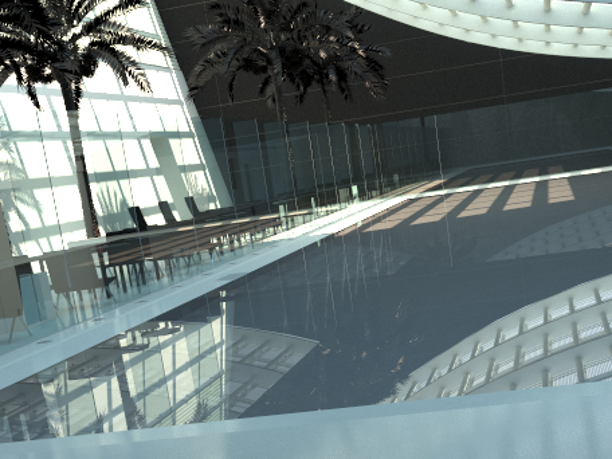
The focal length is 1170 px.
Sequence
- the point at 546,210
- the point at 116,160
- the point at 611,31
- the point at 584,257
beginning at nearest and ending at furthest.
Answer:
the point at 584,257
the point at 116,160
the point at 546,210
the point at 611,31

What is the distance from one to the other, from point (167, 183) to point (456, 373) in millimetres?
11918

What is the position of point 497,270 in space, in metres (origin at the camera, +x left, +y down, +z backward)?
(-2.35, 0.50, -14.55)

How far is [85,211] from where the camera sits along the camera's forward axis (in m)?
16.0

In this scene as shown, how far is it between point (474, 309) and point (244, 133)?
1418 centimetres

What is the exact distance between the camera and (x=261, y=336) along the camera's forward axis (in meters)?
11.7

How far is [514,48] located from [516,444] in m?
39.0

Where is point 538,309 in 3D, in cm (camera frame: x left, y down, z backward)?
(-213, 72, -1074)

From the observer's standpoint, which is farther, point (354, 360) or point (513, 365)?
point (354, 360)

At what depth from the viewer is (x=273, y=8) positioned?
33.3 meters

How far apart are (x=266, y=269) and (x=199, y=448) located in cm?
1330

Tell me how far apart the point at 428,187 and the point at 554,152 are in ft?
15.1

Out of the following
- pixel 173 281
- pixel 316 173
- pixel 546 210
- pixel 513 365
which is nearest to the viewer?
pixel 513 365

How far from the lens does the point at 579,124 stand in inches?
1675

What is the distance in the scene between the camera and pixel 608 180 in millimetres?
33669

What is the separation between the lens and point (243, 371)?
968cm

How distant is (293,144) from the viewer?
96.9ft

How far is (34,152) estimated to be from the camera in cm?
1471

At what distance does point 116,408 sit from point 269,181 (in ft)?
58.6

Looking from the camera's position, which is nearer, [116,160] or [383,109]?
[116,160]

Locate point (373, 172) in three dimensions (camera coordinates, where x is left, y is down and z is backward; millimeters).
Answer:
(-2380, -1912, -42202)

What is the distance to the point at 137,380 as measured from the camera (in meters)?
10.0

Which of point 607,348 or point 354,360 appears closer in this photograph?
point 607,348
